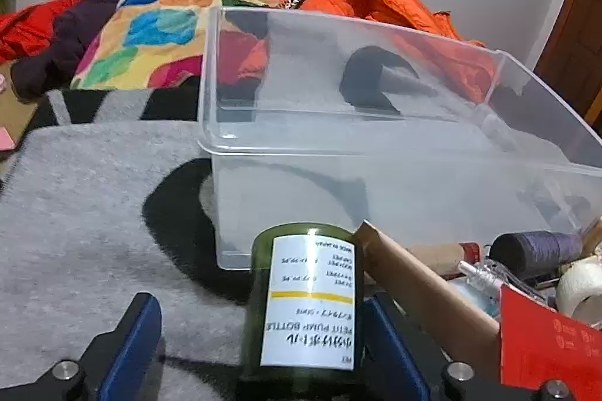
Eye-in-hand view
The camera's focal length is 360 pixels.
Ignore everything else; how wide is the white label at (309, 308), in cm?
2.7
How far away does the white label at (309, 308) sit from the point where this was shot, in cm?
10.2
